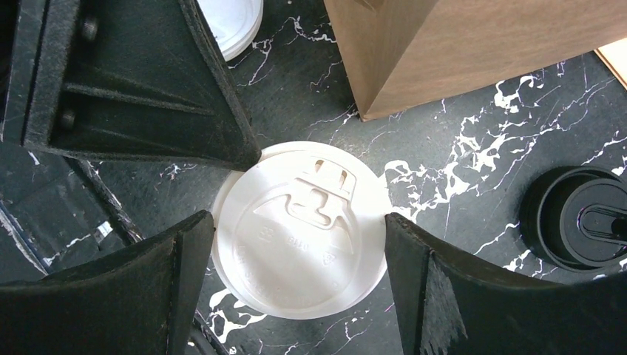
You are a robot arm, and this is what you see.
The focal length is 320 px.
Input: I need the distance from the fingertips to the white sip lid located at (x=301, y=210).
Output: 0.2 inches
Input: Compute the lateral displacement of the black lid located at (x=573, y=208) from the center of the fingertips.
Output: 8.4 inches to the right
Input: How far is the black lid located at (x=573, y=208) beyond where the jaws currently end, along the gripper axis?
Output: 2.3 inches
